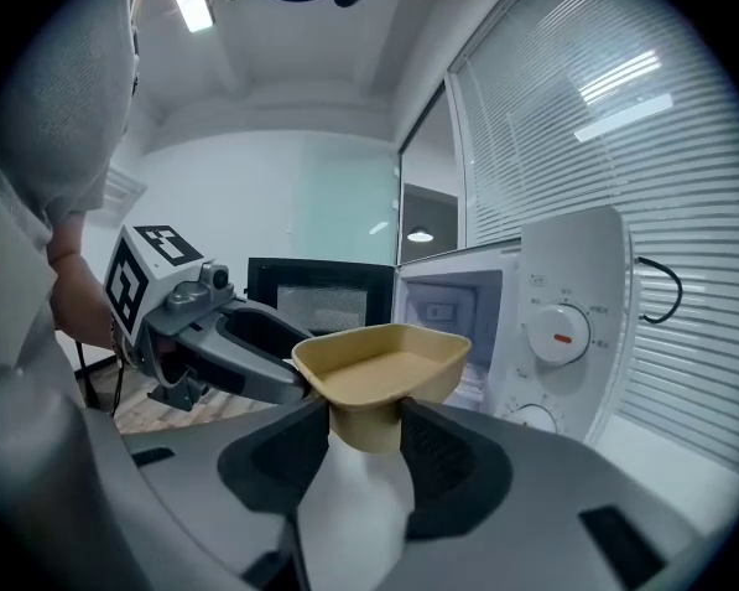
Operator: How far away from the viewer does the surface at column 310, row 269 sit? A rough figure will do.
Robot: About 41 cm
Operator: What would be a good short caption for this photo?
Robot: Grippers holding a yellow dish by a microwave
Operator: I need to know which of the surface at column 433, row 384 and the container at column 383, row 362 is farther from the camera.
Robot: The container at column 383, row 362
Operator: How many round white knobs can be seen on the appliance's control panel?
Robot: Two knobs
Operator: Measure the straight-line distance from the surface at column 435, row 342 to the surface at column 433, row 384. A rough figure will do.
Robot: About 6 cm
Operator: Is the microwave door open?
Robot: Yes, the microwave door is open.
